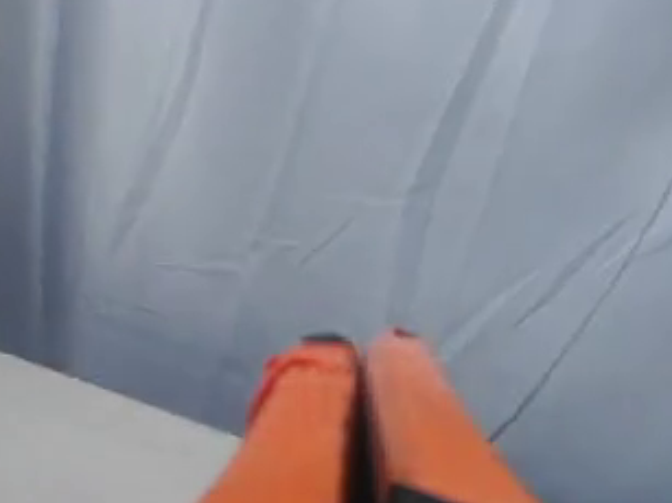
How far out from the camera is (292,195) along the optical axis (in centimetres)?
78.1

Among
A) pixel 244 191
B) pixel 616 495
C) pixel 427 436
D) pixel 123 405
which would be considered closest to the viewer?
pixel 427 436

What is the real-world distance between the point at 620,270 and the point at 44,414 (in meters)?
0.416

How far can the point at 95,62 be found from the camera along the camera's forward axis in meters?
0.762

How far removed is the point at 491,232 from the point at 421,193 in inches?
2.37

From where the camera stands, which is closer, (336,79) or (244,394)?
(336,79)

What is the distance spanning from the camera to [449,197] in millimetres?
786

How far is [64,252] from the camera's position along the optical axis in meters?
0.806

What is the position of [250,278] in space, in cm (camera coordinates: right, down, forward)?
(-6.3, 2.0, 79.7)

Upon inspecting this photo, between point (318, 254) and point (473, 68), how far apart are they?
177 millimetres

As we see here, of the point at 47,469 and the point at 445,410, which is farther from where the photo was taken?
the point at 47,469

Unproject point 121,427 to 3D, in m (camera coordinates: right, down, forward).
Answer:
(-0.130, 0.106, 0.676)

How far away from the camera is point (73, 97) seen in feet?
2.552

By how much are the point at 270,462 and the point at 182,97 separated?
0.687m

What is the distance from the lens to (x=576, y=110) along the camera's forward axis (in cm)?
76.4

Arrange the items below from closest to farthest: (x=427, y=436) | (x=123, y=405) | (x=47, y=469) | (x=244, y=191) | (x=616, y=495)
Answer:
(x=427, y=436) → (x=47, y=469) → (x=123, y=405) → (x=244, y=191) → (x=616, y=495)

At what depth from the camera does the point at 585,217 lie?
2.593 feet

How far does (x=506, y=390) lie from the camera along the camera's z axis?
0.826 m

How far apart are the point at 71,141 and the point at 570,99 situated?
1.190 ft

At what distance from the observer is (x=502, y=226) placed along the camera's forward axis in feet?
2.603

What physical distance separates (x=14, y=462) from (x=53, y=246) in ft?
0.809

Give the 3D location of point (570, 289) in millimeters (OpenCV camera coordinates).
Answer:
(173, 28, 805)

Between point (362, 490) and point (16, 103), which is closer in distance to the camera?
point (362, 490)
